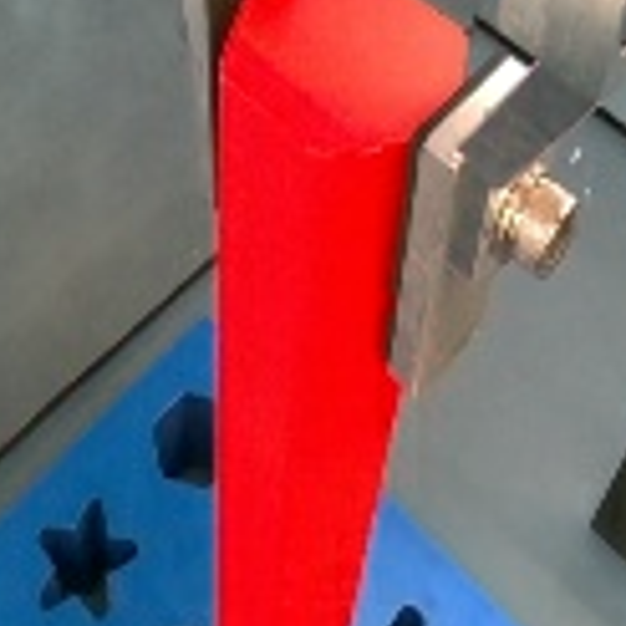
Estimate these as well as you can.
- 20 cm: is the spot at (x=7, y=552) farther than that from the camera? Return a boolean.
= true
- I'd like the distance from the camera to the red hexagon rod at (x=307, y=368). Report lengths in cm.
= 14.6
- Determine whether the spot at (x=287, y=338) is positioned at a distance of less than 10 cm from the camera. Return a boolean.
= false
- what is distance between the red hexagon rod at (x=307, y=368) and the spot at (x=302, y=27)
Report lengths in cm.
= 4.5
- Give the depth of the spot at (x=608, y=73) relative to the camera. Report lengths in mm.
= 107
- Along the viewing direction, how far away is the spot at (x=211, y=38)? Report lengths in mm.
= 145
